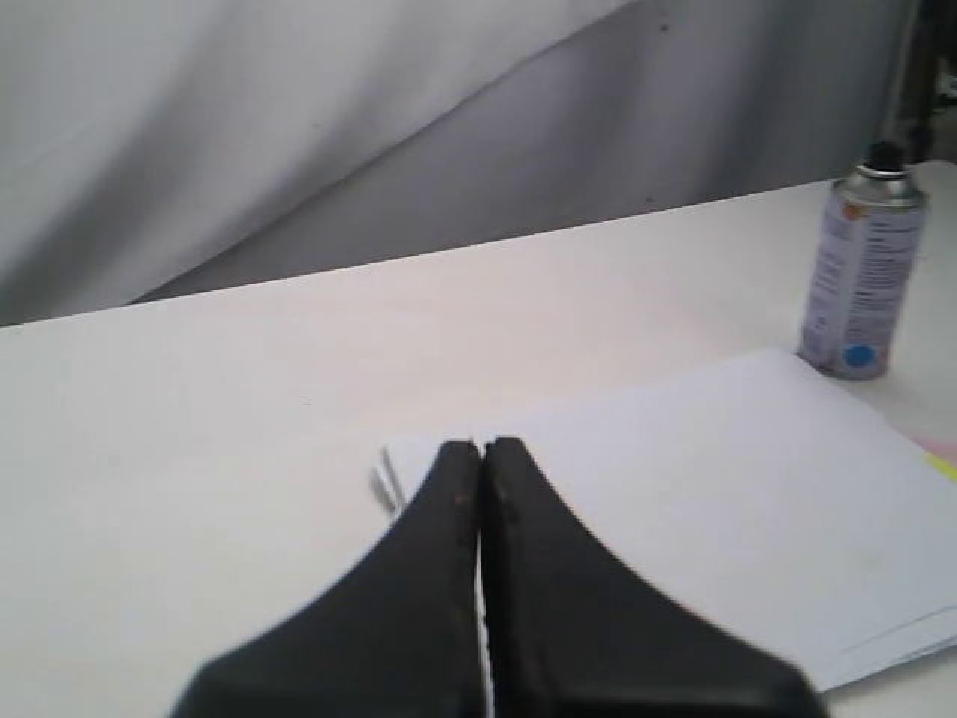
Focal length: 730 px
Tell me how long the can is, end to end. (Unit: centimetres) 16.2 cm
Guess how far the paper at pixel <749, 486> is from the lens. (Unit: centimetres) 43.1 cm
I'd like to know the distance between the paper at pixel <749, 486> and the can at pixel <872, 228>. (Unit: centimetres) 18.8 cm
